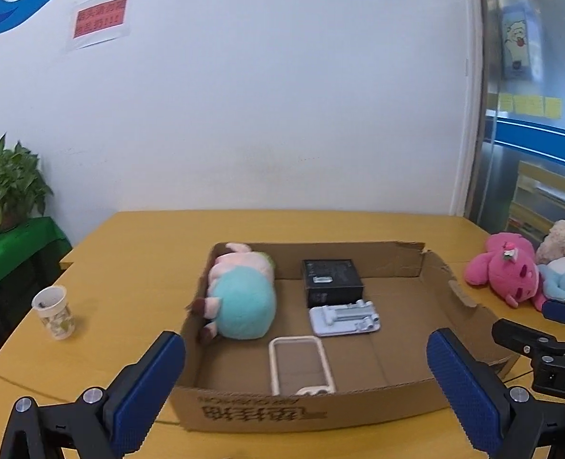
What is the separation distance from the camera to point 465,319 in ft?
1.342

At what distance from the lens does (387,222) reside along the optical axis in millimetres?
928

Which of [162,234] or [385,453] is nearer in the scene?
[385,453]

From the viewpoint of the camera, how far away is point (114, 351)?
37.0 cm

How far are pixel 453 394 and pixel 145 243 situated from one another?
0.777 meters

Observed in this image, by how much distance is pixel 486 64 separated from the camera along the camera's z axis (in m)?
0.813

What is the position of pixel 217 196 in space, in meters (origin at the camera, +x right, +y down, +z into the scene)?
(-0.222, -0.114, 0.976)

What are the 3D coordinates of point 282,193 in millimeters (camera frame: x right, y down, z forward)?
(-2, -122, 989)

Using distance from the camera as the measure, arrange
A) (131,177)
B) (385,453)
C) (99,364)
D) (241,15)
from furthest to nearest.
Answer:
(131,177) > (241,15) > (99,364) > (385,453)

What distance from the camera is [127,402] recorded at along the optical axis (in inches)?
2.44

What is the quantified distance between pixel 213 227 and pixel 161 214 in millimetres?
230

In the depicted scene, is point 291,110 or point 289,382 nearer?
point 289,382

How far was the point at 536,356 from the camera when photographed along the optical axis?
0.358ft

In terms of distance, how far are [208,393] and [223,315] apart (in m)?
0.143

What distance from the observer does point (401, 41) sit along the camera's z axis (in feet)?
2.635

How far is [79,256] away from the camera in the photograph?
0.643 metres

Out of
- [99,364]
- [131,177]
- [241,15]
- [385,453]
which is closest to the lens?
[385,453]

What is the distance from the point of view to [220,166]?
36.91 inches

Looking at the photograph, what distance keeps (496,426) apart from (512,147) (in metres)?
1.157

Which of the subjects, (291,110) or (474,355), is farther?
(291,110)

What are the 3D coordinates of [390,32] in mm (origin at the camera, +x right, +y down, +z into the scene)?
(351, -683, 791)

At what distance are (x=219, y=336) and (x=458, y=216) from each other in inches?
42.15

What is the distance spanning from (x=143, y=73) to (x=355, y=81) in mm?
700
